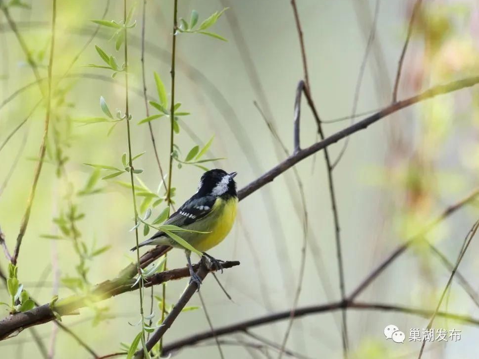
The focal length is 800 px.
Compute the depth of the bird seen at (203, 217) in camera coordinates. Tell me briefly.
It's roughly 64.1 centimetres from the lens.
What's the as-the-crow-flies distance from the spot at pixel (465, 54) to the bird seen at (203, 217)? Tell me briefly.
Just about 23.5 centimetres.
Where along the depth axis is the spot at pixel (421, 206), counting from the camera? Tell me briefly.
Looks like 60.0 centimetres.
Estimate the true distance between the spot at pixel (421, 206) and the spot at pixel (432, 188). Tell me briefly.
The distance is about 1.7 centimetres.
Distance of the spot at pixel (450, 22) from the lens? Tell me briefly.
Roughly 59.4 centimetres from the viewpoint.
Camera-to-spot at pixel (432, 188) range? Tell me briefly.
Around 59.1 centimetres.
